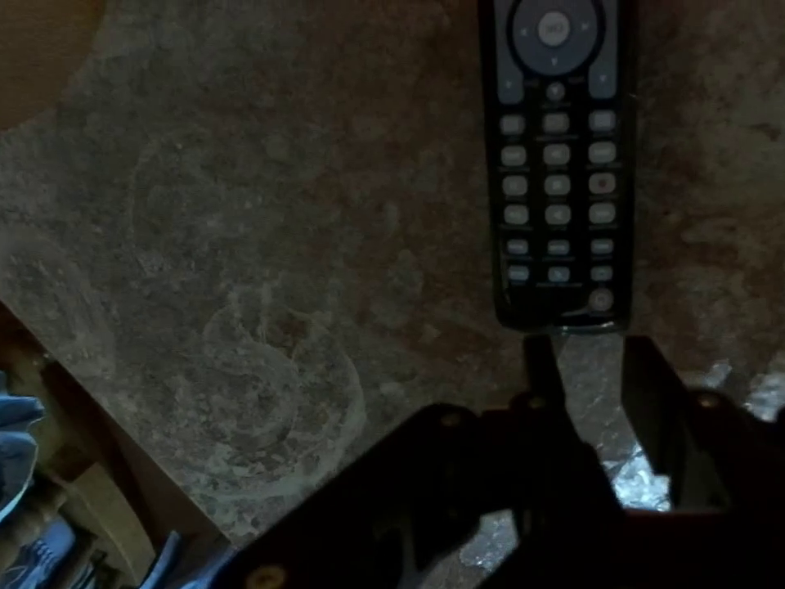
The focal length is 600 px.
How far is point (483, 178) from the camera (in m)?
0.220
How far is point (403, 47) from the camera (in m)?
0.210
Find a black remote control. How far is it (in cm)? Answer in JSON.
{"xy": [557, 43], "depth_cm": 16.5}
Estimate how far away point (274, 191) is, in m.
0.236
